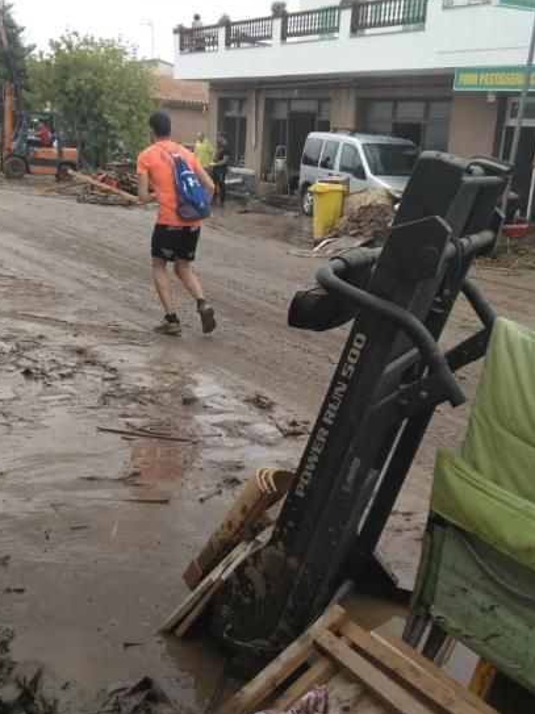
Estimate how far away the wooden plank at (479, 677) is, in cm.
255.1
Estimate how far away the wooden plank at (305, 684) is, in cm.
242.6
